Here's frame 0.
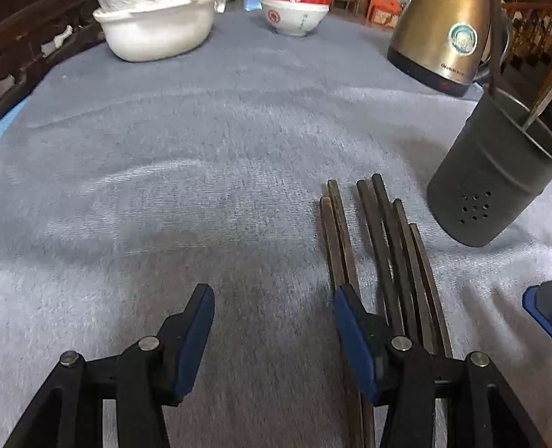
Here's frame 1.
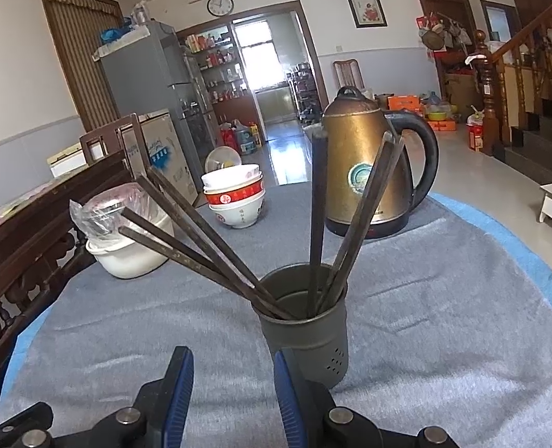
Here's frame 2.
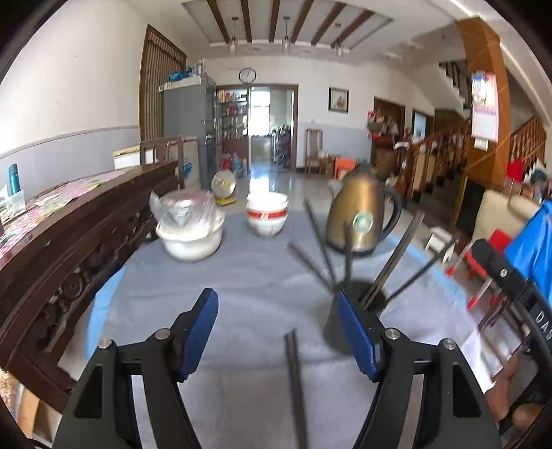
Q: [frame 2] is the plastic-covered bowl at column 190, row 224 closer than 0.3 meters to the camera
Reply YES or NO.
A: NO
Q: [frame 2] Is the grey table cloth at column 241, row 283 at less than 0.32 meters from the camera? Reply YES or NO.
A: NO
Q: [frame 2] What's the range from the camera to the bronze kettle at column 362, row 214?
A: 0.482 meters
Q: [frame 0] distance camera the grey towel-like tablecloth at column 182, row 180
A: 0.182 meters
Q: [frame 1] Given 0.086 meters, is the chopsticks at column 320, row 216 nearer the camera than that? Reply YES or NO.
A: NO
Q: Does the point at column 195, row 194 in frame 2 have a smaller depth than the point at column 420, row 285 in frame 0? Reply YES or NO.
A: NO
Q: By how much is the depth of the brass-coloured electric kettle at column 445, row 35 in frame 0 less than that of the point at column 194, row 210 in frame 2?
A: 0.181 meters
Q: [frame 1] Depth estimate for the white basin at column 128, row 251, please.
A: 0.507 meters
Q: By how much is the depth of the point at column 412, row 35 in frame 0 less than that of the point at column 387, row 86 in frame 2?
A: 3.291 meters
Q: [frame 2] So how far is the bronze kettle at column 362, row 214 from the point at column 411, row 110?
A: 5.673 meters
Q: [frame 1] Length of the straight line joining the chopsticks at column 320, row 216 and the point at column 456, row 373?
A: 0.219 meters
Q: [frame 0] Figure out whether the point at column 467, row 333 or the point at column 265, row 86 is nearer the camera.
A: The point at column 467, row 333
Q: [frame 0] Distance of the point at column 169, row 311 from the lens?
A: 0.131 meters
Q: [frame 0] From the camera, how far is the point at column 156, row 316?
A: 0.129 meters
